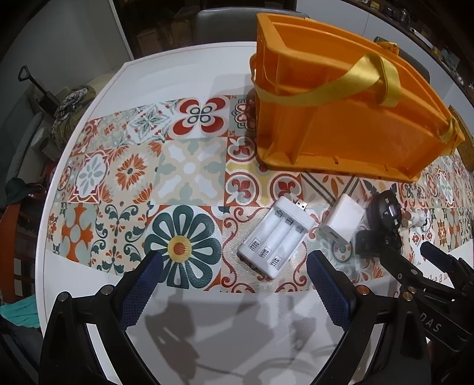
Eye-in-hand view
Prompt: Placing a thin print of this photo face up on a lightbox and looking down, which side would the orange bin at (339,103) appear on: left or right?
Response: right

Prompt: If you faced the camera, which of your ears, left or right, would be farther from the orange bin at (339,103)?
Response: right

